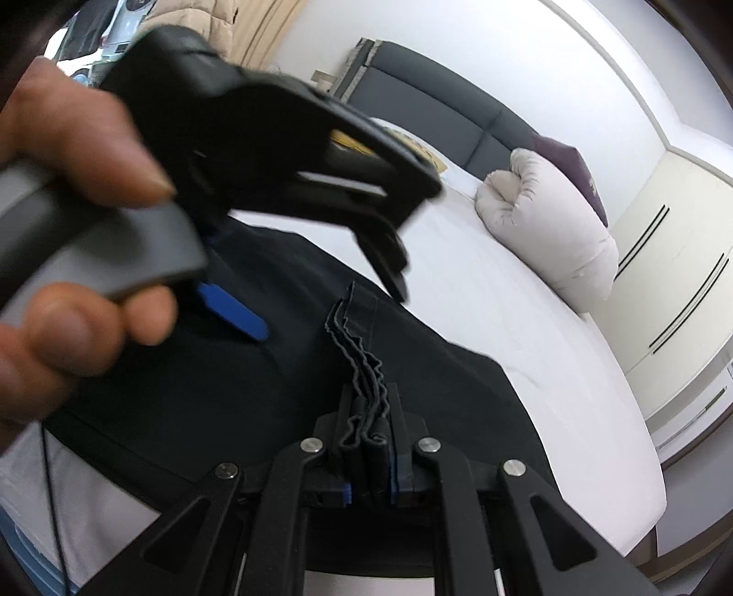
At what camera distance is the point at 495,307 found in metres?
0.516

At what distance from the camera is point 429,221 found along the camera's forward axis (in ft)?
2.281

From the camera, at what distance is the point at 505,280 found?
68.2 centimetres

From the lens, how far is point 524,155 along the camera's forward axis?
3.086 feet

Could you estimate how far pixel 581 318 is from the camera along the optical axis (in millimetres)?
1039

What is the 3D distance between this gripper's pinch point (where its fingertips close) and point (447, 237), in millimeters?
630

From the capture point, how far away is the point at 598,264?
2.749 feet

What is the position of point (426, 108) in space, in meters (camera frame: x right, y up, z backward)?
(0.405, 1.374, -1.475)

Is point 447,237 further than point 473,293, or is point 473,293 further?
point 447,237

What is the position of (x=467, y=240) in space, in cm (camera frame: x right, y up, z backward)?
(29.4, 21.5, -75.7)

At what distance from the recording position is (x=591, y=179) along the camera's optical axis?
81.1 cm

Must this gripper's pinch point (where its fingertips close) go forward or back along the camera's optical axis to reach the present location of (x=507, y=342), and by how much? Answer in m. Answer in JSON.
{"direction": "forward", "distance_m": 0.316}

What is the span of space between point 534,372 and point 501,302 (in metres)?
0.180

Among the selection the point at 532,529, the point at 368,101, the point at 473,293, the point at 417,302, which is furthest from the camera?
the point at 368,101

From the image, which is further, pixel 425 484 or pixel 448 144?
pixel 448 144

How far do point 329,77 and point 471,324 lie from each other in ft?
6.762

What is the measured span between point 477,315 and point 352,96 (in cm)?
184.9

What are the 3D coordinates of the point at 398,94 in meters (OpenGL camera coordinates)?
(0.219, 1.464, -1.444)

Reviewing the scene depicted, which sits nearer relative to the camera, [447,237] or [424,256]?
[424,256]

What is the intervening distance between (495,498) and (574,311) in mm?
1310

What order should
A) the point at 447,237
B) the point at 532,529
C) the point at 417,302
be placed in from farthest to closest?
1. the point at 447,237
2. the point at 417,302
3. the point at 532,529

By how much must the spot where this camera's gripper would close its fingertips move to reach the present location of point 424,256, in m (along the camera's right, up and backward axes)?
(0.108, 0.147, -0.382)

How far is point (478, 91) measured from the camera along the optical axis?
1.325 m

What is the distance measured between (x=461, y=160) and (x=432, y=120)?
13.64 inches

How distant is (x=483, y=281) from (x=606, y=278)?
0.808 m

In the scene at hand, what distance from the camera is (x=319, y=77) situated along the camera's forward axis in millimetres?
1483
